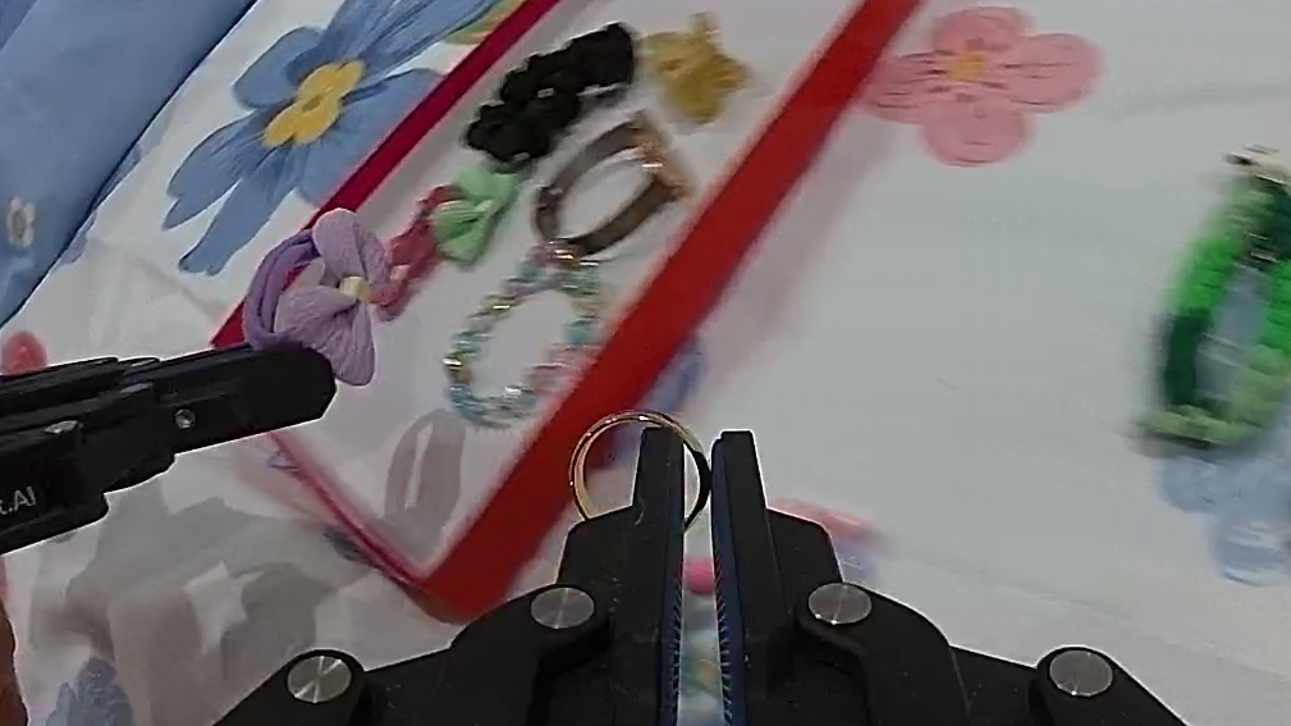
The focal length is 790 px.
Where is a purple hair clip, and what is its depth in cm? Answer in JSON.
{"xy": [311, 290], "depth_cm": 19.1}
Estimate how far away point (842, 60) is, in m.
0.260
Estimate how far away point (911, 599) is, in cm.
15.4
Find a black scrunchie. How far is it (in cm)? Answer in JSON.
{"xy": [539, 105], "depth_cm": 33.5}
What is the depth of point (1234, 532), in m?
0.134
